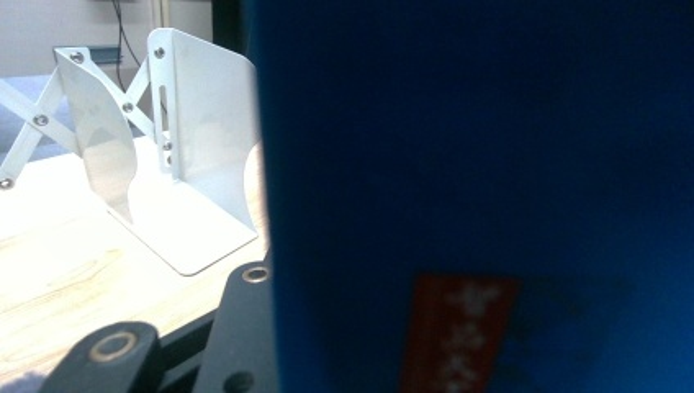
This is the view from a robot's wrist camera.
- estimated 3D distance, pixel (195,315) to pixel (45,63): 142 cm
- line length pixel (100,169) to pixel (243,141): 13 cm
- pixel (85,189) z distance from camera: 38 cm
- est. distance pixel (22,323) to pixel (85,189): 17 cm
